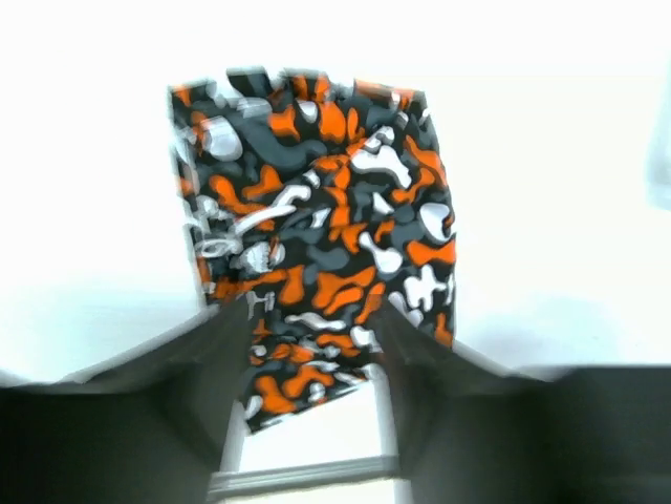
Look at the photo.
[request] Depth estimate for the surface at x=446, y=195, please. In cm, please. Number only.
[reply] 44.2
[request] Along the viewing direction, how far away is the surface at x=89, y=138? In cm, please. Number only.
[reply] 35.4
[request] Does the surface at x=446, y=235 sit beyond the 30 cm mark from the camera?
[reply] Yes
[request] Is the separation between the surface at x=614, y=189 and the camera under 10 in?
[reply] No
